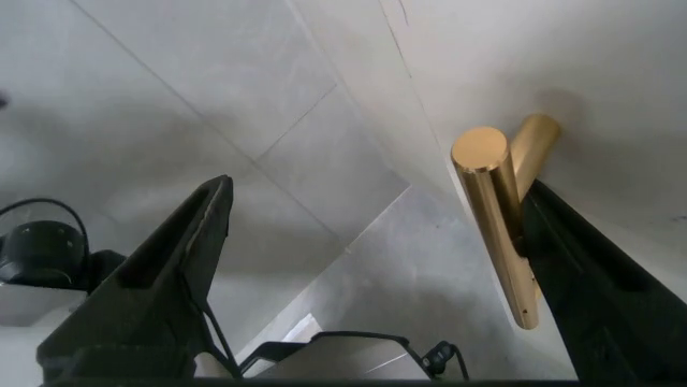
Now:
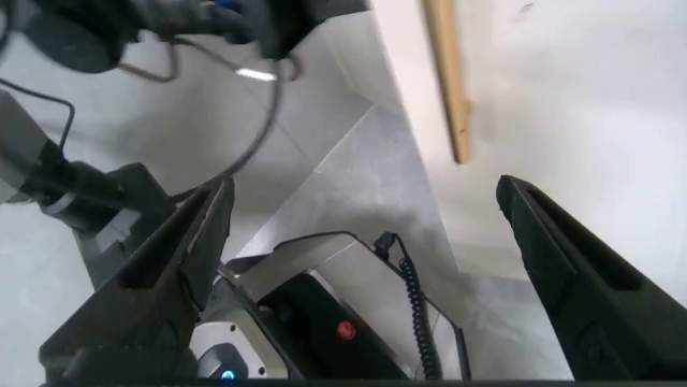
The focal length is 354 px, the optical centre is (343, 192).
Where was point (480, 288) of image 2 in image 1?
out of view
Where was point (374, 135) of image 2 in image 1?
[414, 217]
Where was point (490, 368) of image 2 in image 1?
out of view
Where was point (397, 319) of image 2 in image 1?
out of view
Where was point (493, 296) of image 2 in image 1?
out of view
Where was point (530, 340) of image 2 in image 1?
out of view
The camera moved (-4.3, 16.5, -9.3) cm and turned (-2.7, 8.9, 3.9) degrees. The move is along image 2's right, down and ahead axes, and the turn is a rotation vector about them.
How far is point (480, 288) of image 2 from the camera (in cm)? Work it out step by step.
Same point in image 1: out of view, so can't triangulate
Estimated depth: about 72.9 cm
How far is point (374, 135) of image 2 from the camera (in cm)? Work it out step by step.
Same point in image 1: (414, 217)
Lens distortion: small
Corrected for the turn = (414, 217) rotated by (2.7, -8.9, -3.9) degrees = (359, 197)
Disparity in y = 197 - 135 = 62 px
Pixels from centre = 197 - 192 = 5 px
Depth = (focal length * move down - pixels from centre * move ahead) / disparity = (354 * 16.5 - 5 * (-9.3)) / 62 = (5841 - (-46.5)) / 62 = 5887.5 / 62 = 95.0 cm
